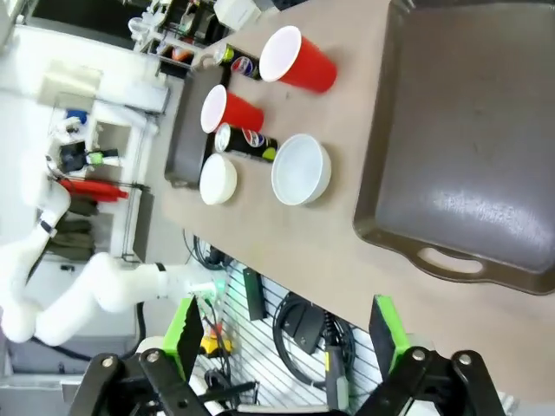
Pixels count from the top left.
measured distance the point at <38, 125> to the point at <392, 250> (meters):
4.21
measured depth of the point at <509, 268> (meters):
0.28
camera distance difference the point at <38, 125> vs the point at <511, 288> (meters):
2.69
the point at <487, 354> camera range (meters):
0.28
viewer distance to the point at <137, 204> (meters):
4.25
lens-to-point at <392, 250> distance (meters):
0.40
